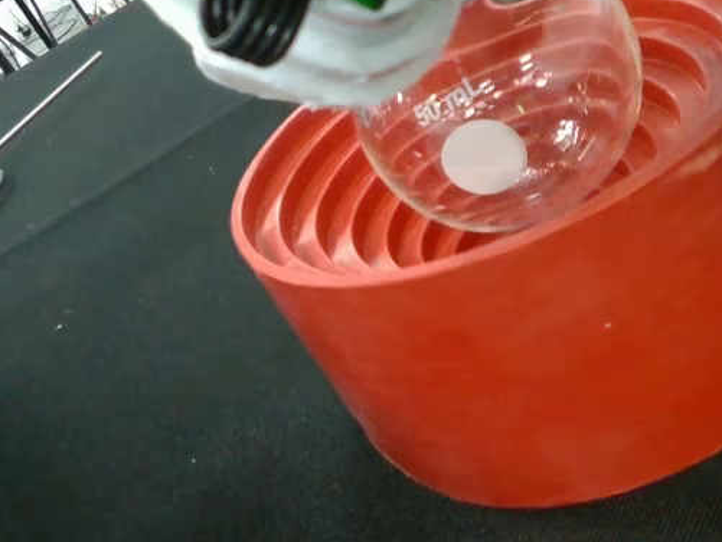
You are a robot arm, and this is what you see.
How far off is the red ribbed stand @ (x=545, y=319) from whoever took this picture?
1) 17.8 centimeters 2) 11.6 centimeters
2)
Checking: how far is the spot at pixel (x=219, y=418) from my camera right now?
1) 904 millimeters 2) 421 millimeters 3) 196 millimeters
3)
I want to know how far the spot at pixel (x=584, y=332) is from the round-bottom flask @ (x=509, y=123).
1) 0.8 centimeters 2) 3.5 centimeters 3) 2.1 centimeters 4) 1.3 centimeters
2)
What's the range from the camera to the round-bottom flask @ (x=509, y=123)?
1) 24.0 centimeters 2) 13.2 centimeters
2)
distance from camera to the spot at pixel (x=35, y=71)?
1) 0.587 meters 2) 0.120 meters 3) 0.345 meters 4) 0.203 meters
1)
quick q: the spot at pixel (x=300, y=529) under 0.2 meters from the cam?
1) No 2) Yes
2)
